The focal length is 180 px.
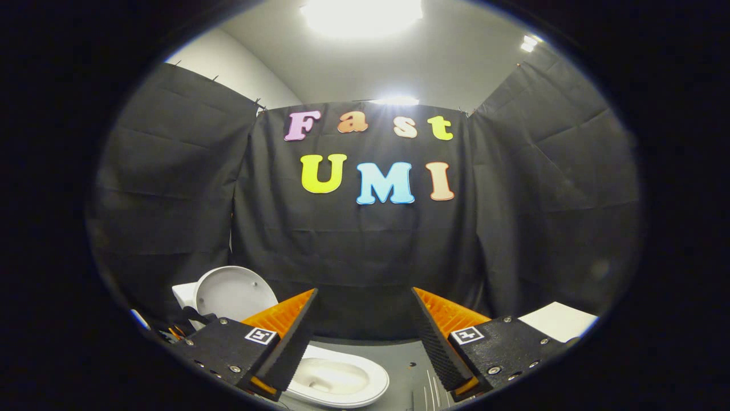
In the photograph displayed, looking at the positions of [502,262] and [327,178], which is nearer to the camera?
[502,262]

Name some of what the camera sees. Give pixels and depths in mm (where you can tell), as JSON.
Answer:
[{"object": "black cloth wall", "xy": [365, 256], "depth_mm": 1064}, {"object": "pale tank", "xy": [185, 295]}, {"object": "toilet bowl", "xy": [337, 379]}, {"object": "toilet lid", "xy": [233, 291], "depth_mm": 403}]

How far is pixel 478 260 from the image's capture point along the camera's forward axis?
3.019 feet

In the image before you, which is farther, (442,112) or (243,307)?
(442,112)

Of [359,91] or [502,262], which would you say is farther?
[359,91]

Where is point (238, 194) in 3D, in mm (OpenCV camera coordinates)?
(-910, -110, 1023)

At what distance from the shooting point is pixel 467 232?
1001 millimetres

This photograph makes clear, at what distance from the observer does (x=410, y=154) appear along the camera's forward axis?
1.14 meters

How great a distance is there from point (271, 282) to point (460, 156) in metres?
1.63

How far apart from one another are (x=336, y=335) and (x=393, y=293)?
61.2 centimetres

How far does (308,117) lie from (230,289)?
1.32m

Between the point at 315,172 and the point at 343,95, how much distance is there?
1.77 metres

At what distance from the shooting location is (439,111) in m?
1.21

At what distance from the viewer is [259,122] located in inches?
42.84

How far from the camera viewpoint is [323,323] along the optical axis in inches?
40.61

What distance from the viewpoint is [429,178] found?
3.623 feet

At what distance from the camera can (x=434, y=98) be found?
6.419 feet

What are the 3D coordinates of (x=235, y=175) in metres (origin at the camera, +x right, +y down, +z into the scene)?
(-0.940, -0.263, 1.011)
